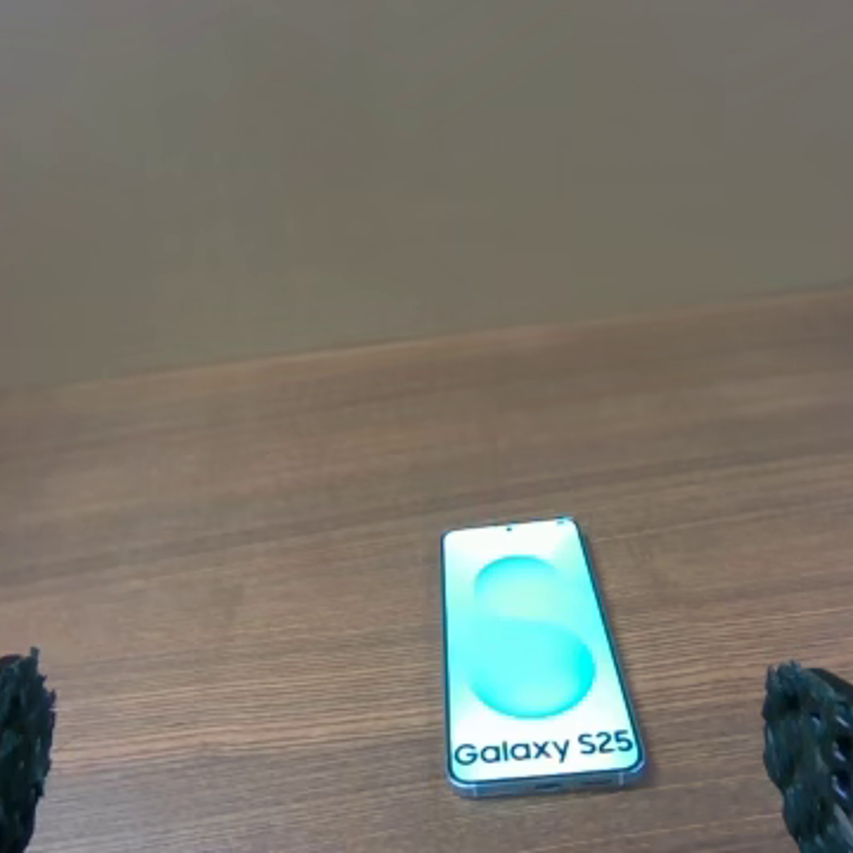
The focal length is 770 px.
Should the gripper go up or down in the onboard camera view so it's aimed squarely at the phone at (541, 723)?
down
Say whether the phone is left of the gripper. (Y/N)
N
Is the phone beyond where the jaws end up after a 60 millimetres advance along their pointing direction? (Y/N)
Y
